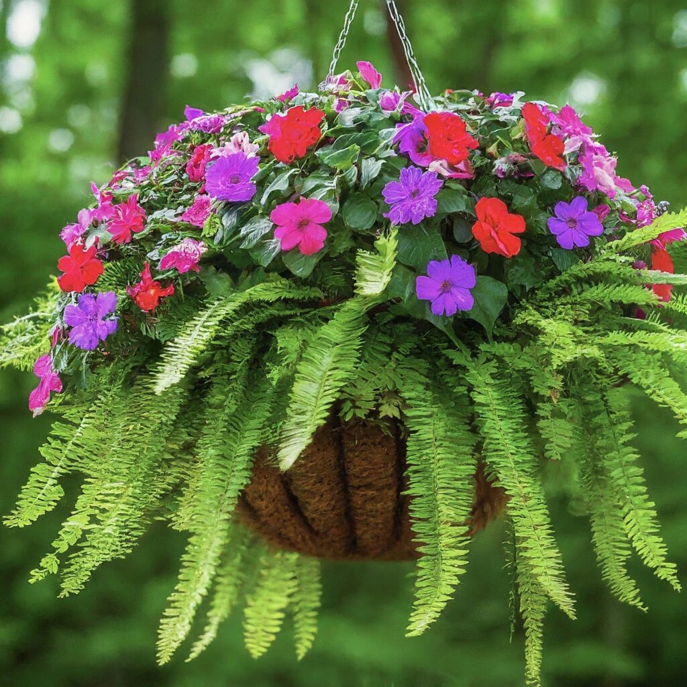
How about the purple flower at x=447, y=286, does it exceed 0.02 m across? Yep.
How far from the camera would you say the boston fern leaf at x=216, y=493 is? 1.008 m.
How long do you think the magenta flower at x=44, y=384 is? 0.060 m.
